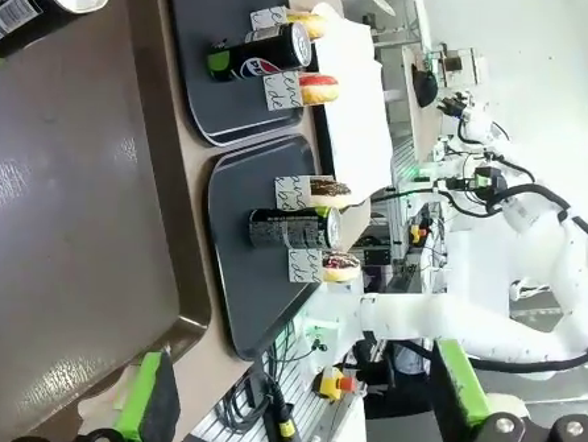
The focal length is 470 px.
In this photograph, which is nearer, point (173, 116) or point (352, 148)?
point (173, 116)

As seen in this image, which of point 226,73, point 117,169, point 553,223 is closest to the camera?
point 117,169

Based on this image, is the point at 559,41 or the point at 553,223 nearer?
the point at 553,223

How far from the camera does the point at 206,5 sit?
52.7cm

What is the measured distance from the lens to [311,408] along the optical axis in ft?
4.008

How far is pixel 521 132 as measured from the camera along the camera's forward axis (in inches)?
146.66

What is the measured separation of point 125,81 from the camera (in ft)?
1.318

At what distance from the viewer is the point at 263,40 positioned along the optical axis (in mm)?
505

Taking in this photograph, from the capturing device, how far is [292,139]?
753 millimetres

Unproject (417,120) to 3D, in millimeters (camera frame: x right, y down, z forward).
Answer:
(713, -577, 2646)

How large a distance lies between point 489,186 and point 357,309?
0.442 m

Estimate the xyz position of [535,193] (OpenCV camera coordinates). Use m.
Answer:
(0.614, -0.070, 1.103)

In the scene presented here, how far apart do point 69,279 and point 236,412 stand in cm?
60.8

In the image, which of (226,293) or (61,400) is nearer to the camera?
(61,400)

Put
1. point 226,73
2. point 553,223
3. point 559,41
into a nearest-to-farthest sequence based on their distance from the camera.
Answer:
point 226,73 < point 553,223 < point 559,41

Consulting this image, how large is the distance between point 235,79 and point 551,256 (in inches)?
35.42

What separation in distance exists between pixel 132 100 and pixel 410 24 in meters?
3.307

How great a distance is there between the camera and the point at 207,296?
0.481m

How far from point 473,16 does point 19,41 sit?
3.995m

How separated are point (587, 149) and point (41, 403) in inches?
165.73

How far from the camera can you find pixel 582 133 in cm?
345.7

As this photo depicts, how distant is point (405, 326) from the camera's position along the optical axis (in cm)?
109.5

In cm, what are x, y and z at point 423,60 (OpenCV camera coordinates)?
(80.7, -99.1, 275.9)
